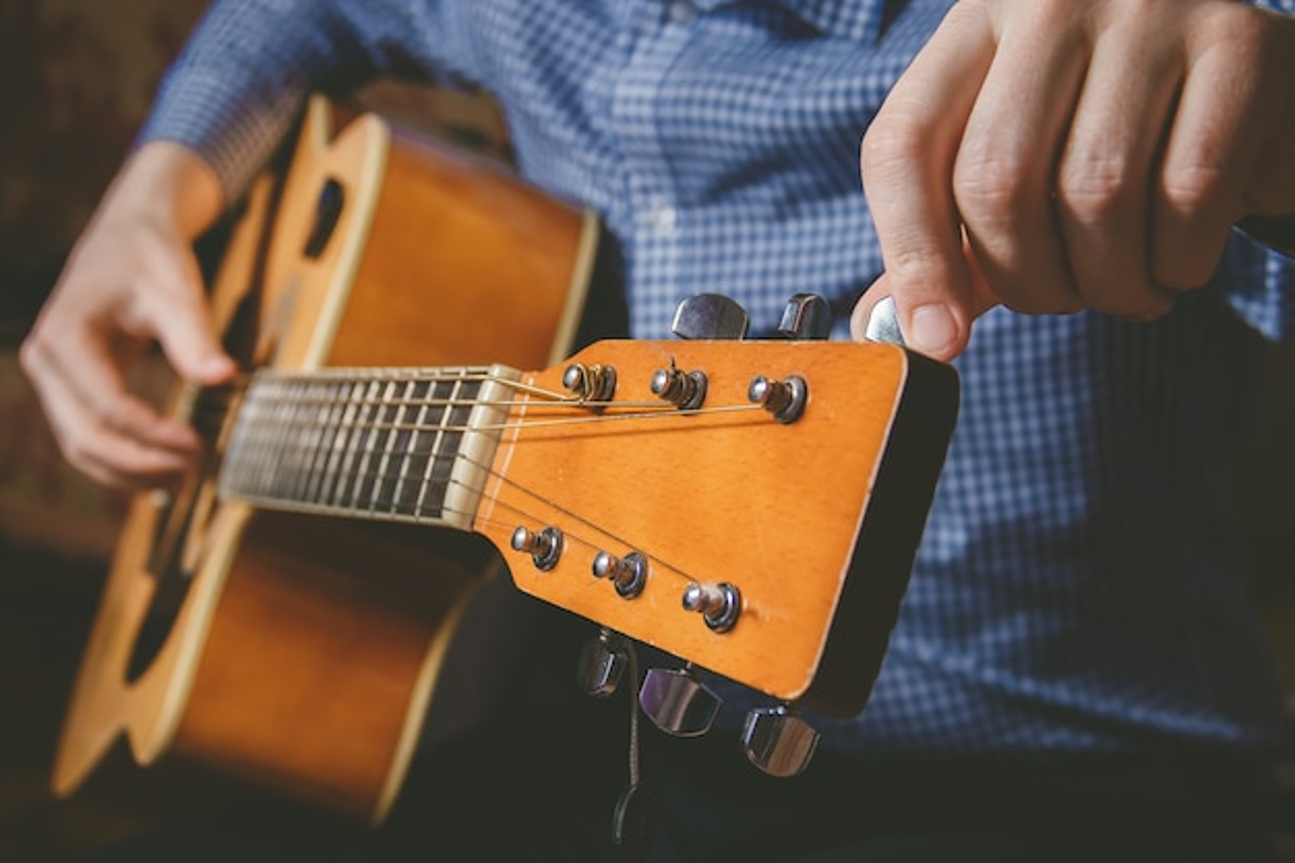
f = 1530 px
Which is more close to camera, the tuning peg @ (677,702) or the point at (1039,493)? the tuning peg @ (677,702)
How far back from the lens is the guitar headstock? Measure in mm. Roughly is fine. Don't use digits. four hundred sixty-three millimetres
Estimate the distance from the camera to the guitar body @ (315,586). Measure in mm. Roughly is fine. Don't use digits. seven hundred thirty millimetres
